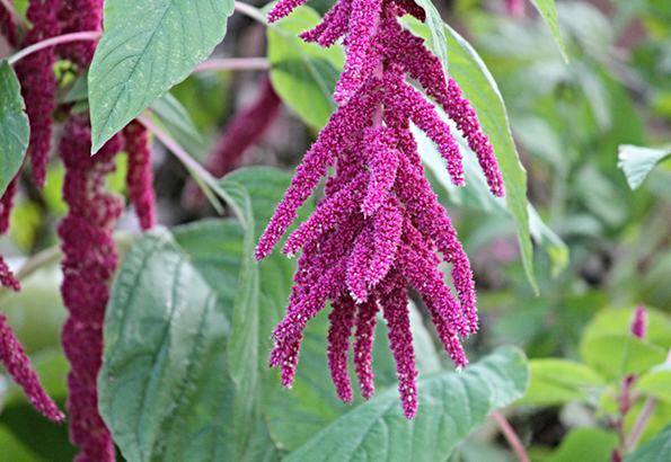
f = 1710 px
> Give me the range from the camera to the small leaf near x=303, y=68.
112.1 centimetres
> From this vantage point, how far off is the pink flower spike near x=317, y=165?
77.8 centimetres
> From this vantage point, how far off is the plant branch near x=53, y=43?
93.0 centimetres
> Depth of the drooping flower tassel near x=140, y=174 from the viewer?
104.8 centimetres
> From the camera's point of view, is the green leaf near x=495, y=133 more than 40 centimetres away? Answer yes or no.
yes
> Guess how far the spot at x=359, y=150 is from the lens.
79.0 centimetres
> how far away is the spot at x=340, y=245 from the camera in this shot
78.6 centimetres
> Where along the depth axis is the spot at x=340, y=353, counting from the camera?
81.8 centimetres
